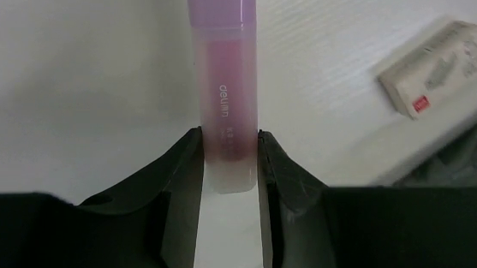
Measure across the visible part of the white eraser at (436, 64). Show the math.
Real size ≈ 3.3 cm
Opposite edges: (421, 44), (455, 91)
Apparent size = √((455 − 421)² + (91 − 44)²) = 58 px
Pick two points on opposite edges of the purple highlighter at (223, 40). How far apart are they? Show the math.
Real size ≈ 2.2 cm
Opposite edges: (194, 42), (255, 39)
Apparent size = √((255 − 194)² + (42 − 39)²) = 61 px
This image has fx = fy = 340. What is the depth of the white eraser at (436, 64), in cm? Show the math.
Distance = focal length × real size / apparent size = 340 × 3.3 / 58 = 19.3 cm
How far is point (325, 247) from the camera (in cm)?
3.7
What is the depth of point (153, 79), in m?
0.181
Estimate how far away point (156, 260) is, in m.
0.068
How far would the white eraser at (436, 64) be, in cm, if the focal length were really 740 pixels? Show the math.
Distance = focal length × real size / apparent size = 740 × 3.3 / 58 = 42.1 cm
